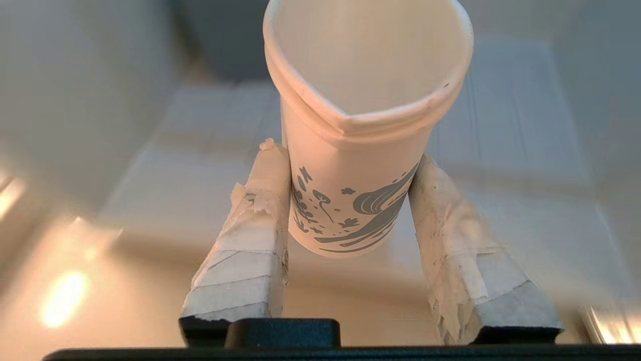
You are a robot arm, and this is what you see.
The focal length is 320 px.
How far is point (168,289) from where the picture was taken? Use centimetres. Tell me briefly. Around 23.3 cm.
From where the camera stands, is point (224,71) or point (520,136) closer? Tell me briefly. Point (520,136), it seems.
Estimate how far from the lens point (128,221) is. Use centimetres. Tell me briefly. 20.8 cm, roughly.
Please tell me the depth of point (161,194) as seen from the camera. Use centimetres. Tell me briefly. Depth: 21.4 cm.
